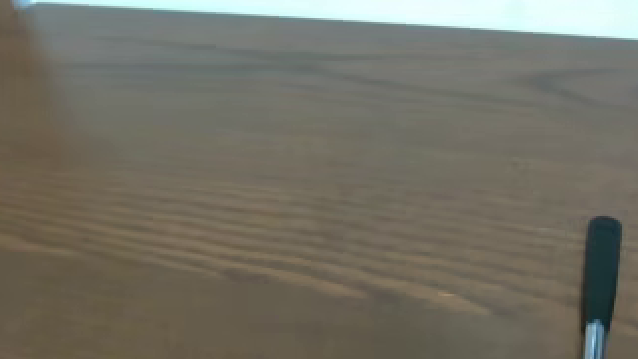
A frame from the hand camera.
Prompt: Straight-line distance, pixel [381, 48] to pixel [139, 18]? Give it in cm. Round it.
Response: approximately 27 cm

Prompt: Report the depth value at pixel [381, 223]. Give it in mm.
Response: approximately 362 mm

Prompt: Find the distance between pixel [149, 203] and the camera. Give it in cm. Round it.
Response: approximately 41 cm

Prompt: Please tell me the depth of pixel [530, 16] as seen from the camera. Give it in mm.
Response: approximately 562 mm

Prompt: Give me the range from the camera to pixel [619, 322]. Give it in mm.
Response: approximately 278 mm

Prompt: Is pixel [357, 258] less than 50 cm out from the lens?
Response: yes

